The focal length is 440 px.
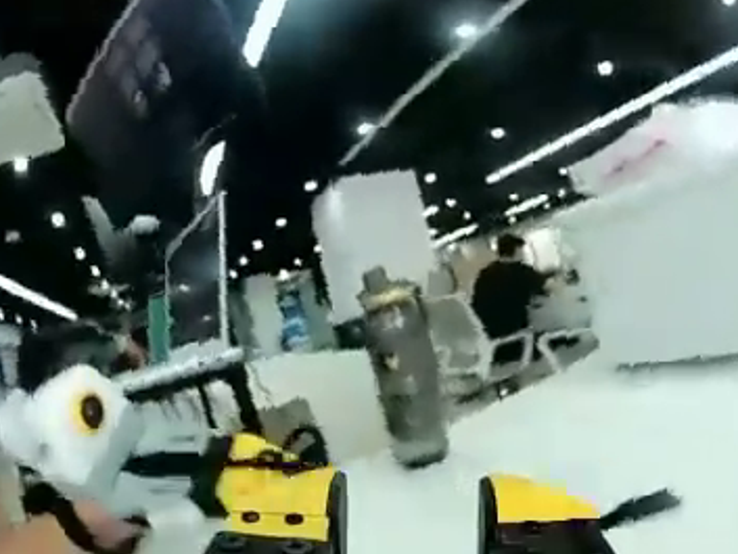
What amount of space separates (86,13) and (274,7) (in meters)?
1.132

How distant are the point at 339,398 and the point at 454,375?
0.996 m

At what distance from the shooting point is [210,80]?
598 millimetres

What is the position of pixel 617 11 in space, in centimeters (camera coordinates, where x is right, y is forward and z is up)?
(202.7, 277.6, 224.6)

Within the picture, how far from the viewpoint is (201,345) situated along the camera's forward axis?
2.190ft

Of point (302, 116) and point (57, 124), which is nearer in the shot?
point (57, 124)

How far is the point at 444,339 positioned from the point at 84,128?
241.9 cm

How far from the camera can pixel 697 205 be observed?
1.457 feet

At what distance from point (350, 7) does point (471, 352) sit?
2.410m

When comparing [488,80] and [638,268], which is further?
[488,80]

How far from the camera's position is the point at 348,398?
208.3 cm

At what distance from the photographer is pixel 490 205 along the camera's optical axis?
5471 millimetres

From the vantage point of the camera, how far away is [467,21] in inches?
108.48

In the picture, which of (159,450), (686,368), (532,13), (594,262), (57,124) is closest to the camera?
(159,450)

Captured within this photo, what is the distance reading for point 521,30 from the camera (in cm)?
309.0

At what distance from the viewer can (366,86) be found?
3560 mm

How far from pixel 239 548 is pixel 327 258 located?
16.853ft

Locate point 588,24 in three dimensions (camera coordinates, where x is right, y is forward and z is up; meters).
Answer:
(1.818, 2.973, 2.173)

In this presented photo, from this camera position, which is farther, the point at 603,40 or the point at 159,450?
the point at 603,40

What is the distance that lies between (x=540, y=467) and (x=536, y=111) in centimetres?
483.4

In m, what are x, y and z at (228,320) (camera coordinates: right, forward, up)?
(-0.203, 0.613, -0.063)

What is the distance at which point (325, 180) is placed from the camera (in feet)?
17.005

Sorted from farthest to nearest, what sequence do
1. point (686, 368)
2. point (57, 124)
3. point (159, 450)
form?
point (57, 124), point (686, 368), point (159, 450)
